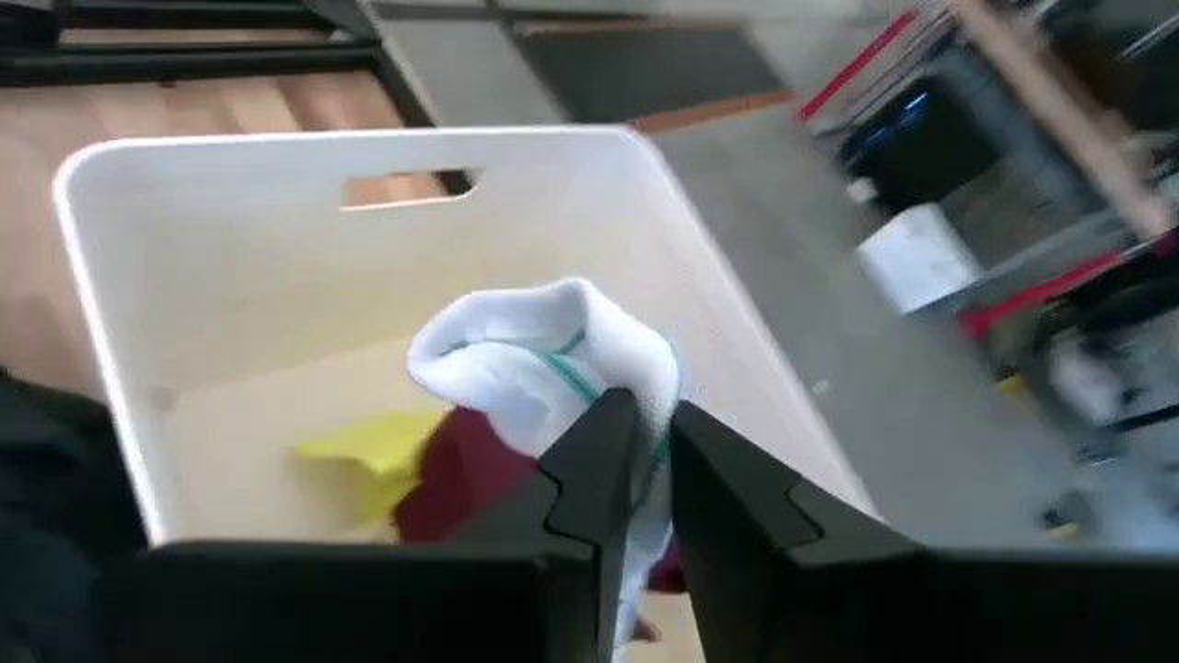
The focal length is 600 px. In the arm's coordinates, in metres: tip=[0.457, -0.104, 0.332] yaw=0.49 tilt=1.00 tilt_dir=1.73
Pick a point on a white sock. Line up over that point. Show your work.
White sock: pixel (544, 376)
Going straight down, the gripper lands at: (646, 435)
Error right in the picture ~ -0.017 m
Error up in the picture ~ 0.013 m
Picture right, in the arm's axes = (cos(yaw), sin(yaw)) = (cos(0.49), sin(0.49)) = (0.882, 0.471)
Picture up, in the arm's axes = (-sin(yaw), cos(yaw)) = (-0.471, 0.882)
Move = error right * picture right + error up * picture up = -0.017 * (0.882, 0.471) + 0.013 * (-0.471, 0.882) = (-0.021, 0.003) m
Target = tip + move = (0.457, -0.104) + (-0.021, 0.003) = (0.436, -0.101) m
Length of the move = sqrt((-0.021)**2 + 0.003**2) = 0.021 m
Lined up before the move (within 0.02 m)? 0.021 >= 0.02, so no
